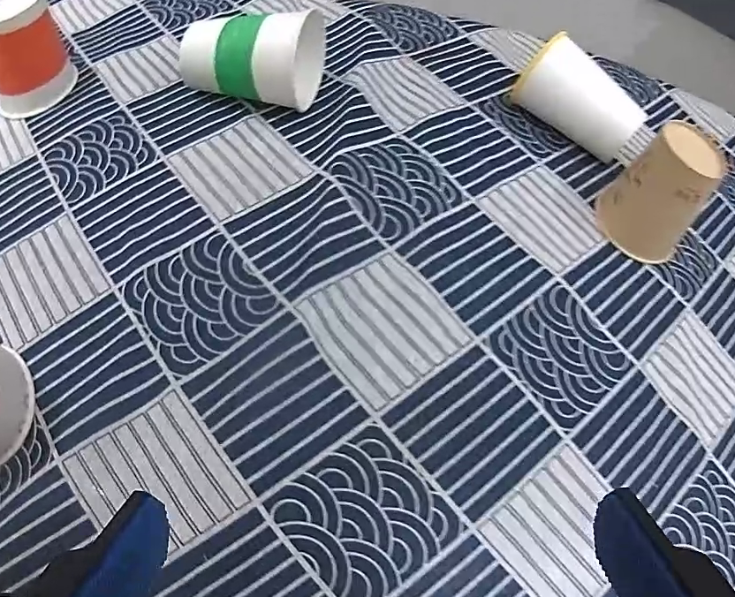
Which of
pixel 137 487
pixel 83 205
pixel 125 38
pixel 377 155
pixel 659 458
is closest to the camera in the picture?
pixel 137 487

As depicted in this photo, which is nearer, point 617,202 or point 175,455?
point 175,455

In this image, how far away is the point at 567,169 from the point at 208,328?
278mm

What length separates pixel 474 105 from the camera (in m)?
0.405

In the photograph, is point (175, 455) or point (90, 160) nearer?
point (175, 455)

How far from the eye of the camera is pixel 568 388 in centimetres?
29.1

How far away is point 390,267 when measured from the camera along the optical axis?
316 millimetres

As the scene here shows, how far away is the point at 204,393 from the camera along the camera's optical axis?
264 millimetres

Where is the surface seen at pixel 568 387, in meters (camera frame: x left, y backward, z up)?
(-0.114, -0.291, -0.049)

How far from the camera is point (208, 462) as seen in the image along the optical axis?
24.6 centimetres

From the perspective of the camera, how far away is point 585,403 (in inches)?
11.30

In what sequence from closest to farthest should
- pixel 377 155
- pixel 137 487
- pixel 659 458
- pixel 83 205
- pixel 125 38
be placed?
1. pixel 137 487
2. pixel 659 458
3. pixel 83 205
4. pixel 377 155
5. pixel 125 38

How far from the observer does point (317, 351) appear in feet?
0.928

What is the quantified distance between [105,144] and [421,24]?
0.292m

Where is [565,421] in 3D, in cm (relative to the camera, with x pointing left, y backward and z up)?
(-10.9, -28.0, -6.6)

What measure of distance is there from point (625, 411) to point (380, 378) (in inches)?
5.73

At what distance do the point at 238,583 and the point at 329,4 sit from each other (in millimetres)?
470

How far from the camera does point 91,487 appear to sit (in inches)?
9.07

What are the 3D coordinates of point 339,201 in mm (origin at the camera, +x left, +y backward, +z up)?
(17, -329, 59)

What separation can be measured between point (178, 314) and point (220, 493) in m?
0.101

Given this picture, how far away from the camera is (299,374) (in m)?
0.275

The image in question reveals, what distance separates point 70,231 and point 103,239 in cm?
2.7

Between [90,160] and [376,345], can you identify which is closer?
[376,345]
